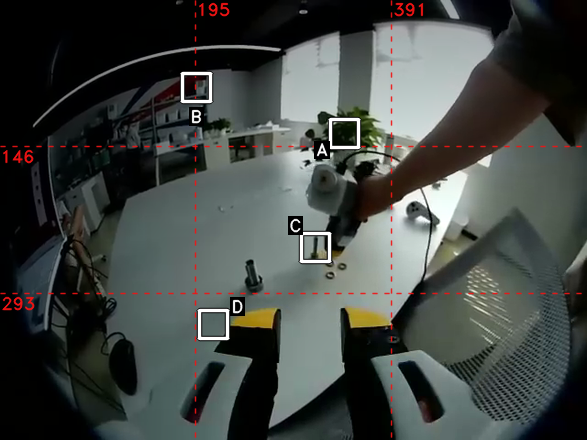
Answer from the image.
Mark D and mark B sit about 571.7 cm from each other.
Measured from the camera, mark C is 41.4 cm away.
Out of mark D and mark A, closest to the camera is mark D.
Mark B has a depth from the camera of 354.7 cm.
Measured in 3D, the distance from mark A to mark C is 71.1 cm.
